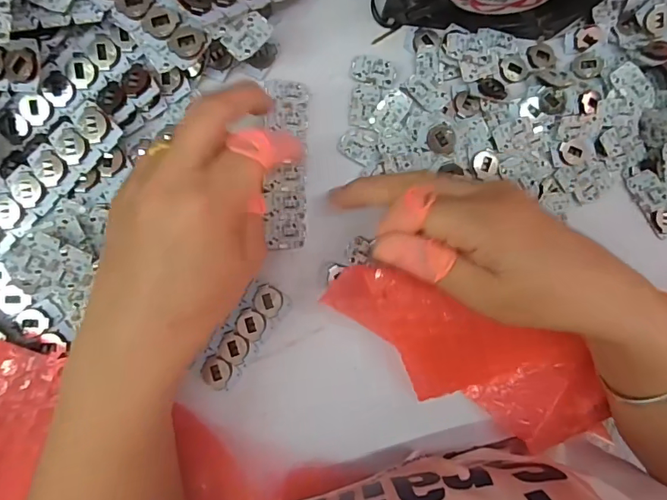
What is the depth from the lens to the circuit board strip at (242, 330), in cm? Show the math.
Edge pixels: (277, 288), (205, 384)
Physical span parallel to the image plane ≈ 7.7 cm
Span in pixels = √((277 − 205)² + (384 − 288)²) = 120 px
Focal length ≈ 450 px
Depth = focal length × physical span ÷ span in pixels = 450 × 7.7 ÷ 120 = 28.9 cm
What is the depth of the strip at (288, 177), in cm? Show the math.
Edge pixels: (284, 80), (287, 250)
Physical span parallel to the image plane ≈ 11.1 cm
Span in pixels = √((287 − 284)² + (250 − 80)²) = 170 px
Depth = focal length × physical span ÷ span in pixels = 450 × 11.1 ÷ 170 = 29.4 cm
